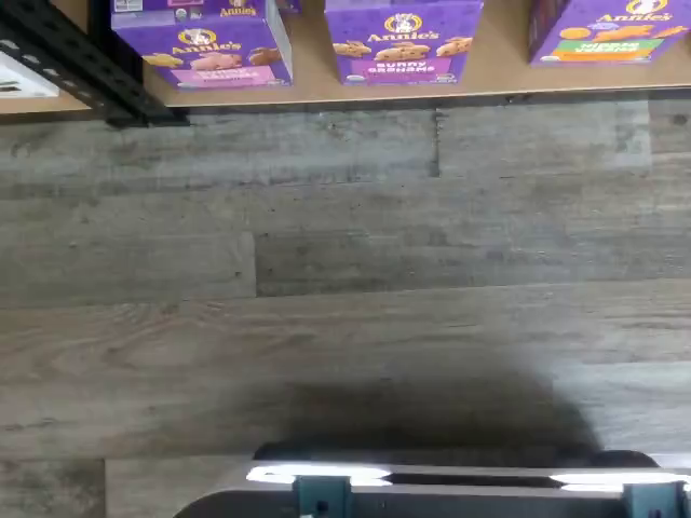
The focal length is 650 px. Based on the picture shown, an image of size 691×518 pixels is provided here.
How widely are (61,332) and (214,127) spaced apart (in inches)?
13.04

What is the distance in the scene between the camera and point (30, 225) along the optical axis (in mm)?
858

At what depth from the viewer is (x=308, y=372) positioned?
0.825 m

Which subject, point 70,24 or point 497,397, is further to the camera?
point 497,397

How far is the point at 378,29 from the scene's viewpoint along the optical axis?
611 mm

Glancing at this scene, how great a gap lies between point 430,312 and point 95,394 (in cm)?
44.1

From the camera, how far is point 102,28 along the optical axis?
0.721 metres

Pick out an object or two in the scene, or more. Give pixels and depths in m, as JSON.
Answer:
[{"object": "purple box", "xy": [205, 48], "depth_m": 0.631}]

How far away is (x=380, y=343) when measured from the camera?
821 mm

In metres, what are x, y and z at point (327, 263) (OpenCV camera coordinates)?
(-0.035, -0.009, 0.831)

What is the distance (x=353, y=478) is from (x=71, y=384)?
1.597 ft

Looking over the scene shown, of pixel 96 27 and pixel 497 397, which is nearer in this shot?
pixel 96 27

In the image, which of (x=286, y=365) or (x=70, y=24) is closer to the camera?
(x=70, y=24)

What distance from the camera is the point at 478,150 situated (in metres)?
0.828

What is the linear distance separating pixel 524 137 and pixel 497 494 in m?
0.490

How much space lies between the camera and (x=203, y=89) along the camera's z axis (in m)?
0.769

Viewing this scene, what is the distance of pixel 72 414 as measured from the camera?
33.08 inches

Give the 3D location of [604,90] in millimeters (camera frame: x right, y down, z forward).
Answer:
(293, -212, 771)
